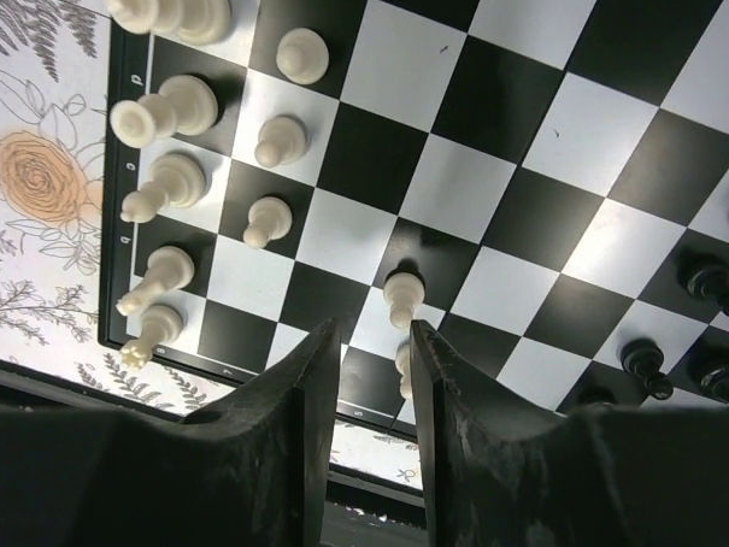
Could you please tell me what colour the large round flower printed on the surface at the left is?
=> The large printed flower is a soft orange or peach colour.
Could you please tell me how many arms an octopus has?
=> An octopus has eight arms.
From this vantage point, how far off is point (4, 305), in centimetres? Round it.
=> Looking through the camera, point (4, 305) is about 24 cm away.
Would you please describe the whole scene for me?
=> A chessboard with black and white squares is seen from above, with cream pieces along the left side and black pieces at the lower right. Two dark gripper fingers reach in from the bottom of the view, near a couple of cream pawns. The board rests on a surface printed with flowers and leaves.
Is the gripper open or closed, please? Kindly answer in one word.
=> Open
Which is farther out, point (329, 343) or point (376, 407)?
=> Of point (329, 343) and point (376, 407), the camera is farther from point (376, 407).
depth from camera for the stray cream pawn at pixel (404, 295)
Answer in centimetres. Round it.
=> By my estimate, the stray cream pawn at pixel (404, 295) is 18 cm from the camera.
